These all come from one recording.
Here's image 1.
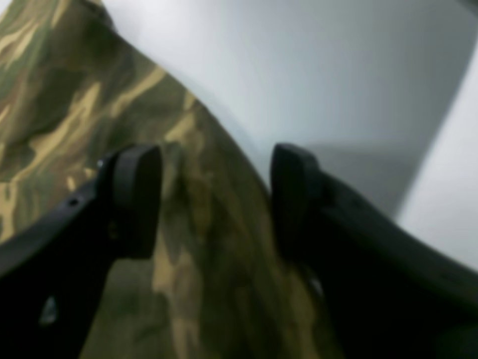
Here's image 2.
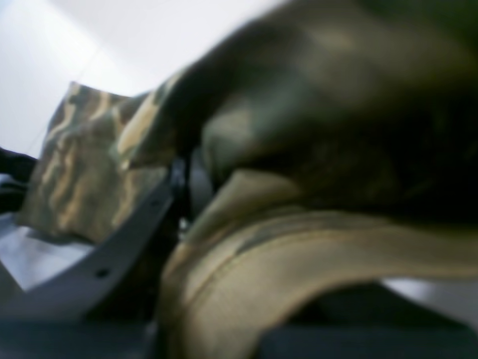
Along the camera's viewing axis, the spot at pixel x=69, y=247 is eleven inches out.
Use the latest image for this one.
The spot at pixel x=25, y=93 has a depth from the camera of fourteen inches.
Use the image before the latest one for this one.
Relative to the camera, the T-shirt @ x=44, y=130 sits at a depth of six inches.
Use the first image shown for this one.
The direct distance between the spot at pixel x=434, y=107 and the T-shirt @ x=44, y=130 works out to eight inches.
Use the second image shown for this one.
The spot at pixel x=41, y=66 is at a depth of fifteen inches.
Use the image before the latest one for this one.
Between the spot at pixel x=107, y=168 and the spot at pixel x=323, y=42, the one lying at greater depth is the spot at pixel x=323, y=42.
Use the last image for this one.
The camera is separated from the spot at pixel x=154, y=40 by thirteen inches.
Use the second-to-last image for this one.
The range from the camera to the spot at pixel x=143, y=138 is five inches.
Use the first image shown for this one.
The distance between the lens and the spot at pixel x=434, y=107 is four inches.
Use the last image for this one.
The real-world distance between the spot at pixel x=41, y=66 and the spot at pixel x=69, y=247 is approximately eleven inches.
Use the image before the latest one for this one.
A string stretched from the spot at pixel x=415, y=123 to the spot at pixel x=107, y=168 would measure five inches.
